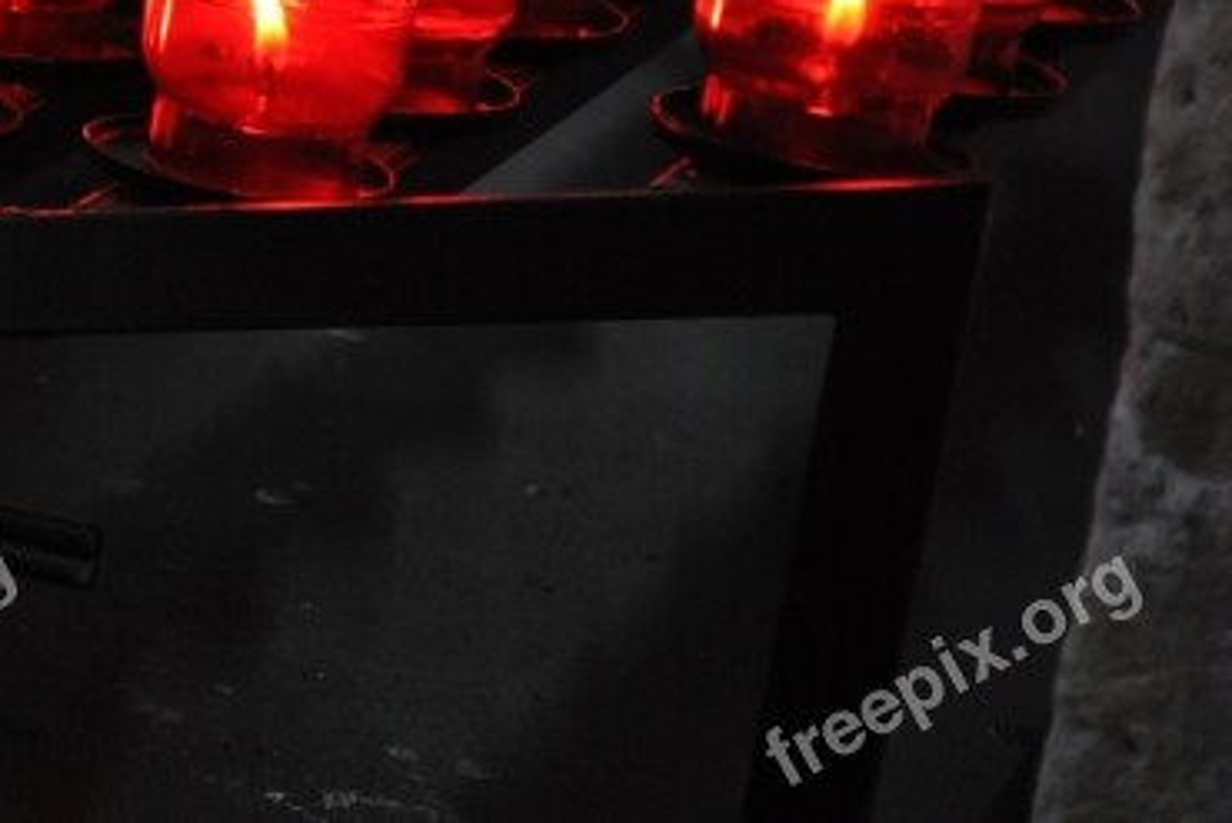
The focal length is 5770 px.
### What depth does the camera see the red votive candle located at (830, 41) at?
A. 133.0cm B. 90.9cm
A.

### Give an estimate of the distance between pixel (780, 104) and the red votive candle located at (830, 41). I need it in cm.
1.9cm

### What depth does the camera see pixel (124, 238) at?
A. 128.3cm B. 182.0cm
A.

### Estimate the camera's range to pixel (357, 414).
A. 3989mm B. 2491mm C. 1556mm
C.

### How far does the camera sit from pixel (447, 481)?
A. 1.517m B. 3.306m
A.

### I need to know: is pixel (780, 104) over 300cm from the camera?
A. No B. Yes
A.

